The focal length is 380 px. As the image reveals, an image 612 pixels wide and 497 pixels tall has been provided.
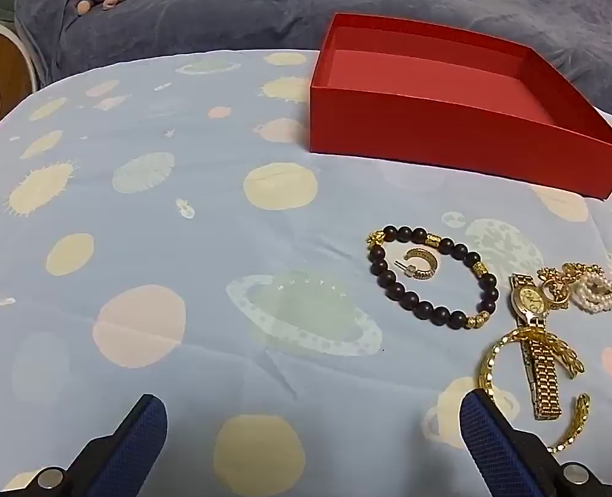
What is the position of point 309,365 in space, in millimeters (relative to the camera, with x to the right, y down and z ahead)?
(2, 48, 150)

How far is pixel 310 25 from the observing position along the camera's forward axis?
76.9 centimetres

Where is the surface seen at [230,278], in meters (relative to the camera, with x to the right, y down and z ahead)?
(-0.037, 0.014, 0.181)

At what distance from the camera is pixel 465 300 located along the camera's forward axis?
0.171 m

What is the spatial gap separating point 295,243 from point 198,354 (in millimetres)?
77

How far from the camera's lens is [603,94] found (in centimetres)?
68.4

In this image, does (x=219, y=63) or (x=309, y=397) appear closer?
(x=309, y=397)

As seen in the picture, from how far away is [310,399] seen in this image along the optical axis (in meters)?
0.140

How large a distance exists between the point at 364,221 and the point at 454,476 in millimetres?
138

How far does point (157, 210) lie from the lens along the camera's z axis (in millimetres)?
217

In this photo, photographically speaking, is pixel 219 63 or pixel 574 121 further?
pixel 219 63

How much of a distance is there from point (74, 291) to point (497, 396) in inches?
8.53

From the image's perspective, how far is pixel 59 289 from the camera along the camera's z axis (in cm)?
17.8

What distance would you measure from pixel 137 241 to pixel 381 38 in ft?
1.171

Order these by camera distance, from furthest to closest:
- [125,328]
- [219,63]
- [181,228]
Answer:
[219,63], [181,228], [125,328]

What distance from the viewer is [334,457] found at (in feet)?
0.406

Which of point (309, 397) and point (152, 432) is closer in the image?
point (152, 432)

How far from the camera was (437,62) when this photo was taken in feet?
1.287

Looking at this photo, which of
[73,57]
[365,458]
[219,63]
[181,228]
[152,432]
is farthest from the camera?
[73,57]

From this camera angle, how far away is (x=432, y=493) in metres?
0.112

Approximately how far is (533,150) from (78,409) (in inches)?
11.94

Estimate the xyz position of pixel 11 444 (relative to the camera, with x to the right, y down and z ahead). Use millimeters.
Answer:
(-140, 85, 117)

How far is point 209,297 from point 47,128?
318mm
